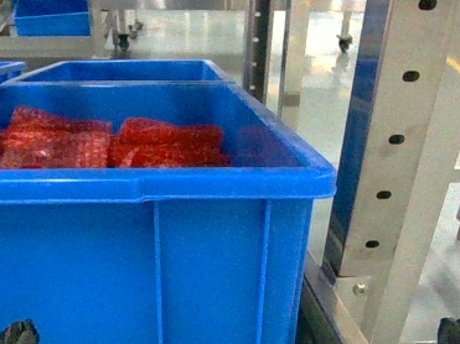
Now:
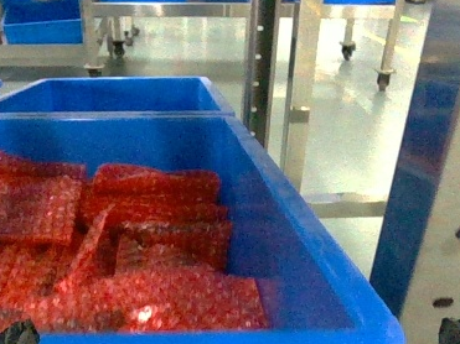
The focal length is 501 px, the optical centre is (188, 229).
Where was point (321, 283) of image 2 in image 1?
[290, 158]
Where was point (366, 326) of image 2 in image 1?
[313, 167]
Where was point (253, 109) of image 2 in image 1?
[252, 87]
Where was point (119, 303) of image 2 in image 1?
hidden
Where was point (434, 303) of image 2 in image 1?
[377, 196]
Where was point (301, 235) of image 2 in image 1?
[280, 137]
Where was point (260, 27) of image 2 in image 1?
[258, 13]
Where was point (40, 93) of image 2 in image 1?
[60, 73]
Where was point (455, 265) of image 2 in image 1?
[390, 165]
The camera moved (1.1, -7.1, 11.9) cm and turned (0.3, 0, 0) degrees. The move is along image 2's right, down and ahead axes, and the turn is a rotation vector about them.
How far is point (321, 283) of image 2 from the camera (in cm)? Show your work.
Same point in image 1: (290, 158)
Lens distortion: small
With the camera's turn undone = (290, 158) rotated by (-0.3, 0, 0) degrees = (290, 161)
Parallax in y = 161 - 283 = -122 px
Pixels from centre = 161 - 229 = -68 px
Depth = (focal length × move down - pixels from centre × move ahead) / parallax = (501 × (-7.1) - (-68) × 11.9) / (-122) = (-3557.1 - (-809.2)) / (-122) = -2747.9 / (-122) = 22.5 cm
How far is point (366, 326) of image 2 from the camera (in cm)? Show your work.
Same point in image 1: (313, 167)
Lens distortion: small
With the camera's turn undone = (313, 167) rotated by (-0.3, 0, 0) degrees = (313, 170)
Parallax in y = 170 - 326 = -156 px
Pixels from centre = 170 - 229 = -59 px
Depth = (focal length × move down - pixels from centre × move ahead) / parallax = (501 × (-7.1) - (-59) × 11.9) / (-156) = (-3557.1 - (-702.1)) / (-156) = -2855 / (-156) = 18.3 cm
